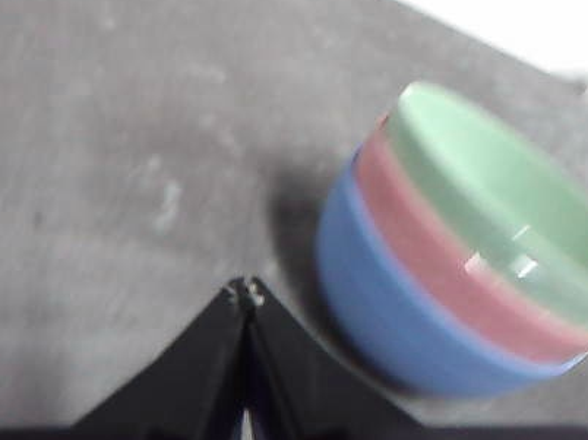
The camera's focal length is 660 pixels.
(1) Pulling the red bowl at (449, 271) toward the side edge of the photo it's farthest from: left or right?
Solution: left
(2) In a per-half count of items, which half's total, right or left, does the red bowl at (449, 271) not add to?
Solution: left
